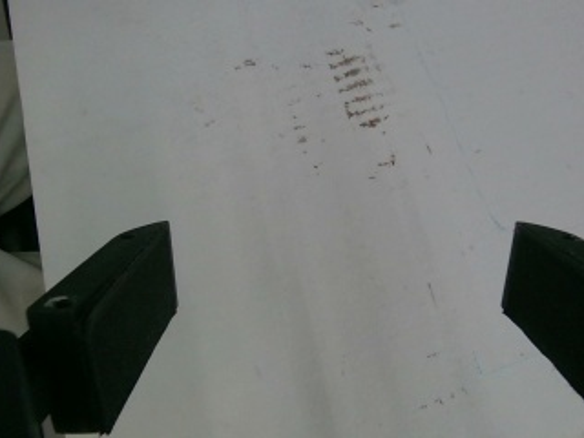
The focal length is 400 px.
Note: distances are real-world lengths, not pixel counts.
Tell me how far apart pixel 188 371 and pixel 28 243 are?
35.6cm

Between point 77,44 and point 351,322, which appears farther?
point 77,44

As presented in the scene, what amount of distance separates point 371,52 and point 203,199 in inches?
6.97

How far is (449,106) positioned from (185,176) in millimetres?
207

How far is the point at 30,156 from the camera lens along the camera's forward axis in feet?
0.88

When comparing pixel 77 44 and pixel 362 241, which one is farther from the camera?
pixel 77 44

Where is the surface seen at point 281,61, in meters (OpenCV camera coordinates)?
(-0.008, -0.121, 0.304)

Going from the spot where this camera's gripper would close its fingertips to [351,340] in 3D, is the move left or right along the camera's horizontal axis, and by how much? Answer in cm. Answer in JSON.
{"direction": "right", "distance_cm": 2.6}

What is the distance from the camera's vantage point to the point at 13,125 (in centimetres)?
43.0

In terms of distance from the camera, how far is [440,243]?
273 millimetres

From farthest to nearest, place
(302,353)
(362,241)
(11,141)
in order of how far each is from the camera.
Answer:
(11,141) > (362,241) > (302,353)

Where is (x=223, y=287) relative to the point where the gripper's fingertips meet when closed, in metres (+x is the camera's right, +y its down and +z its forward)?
(-0.055, 0.037, 0.142)

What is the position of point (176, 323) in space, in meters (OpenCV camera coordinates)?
(-0.071, 0.065, 0.246)

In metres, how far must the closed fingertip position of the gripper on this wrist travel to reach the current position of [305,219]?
0.16

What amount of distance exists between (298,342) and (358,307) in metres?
0.04

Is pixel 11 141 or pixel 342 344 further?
pixel 11 141

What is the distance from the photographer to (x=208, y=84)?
0.29 metres

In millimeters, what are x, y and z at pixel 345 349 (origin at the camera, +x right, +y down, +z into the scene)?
(34, 82, 249)

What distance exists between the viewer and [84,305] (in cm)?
6.4

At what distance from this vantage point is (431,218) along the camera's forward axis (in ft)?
0.91

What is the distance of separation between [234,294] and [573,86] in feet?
1.05

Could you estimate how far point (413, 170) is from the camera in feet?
0.94

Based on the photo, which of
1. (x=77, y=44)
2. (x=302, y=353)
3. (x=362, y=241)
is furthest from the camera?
(x=77, y=44)

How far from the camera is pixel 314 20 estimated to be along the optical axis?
12.46 inches

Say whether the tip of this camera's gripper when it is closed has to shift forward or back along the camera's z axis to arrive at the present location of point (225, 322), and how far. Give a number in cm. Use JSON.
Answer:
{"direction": "forward", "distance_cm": 13.6}

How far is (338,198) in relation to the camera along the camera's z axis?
0.908 feet

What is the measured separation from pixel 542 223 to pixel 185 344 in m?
0.26
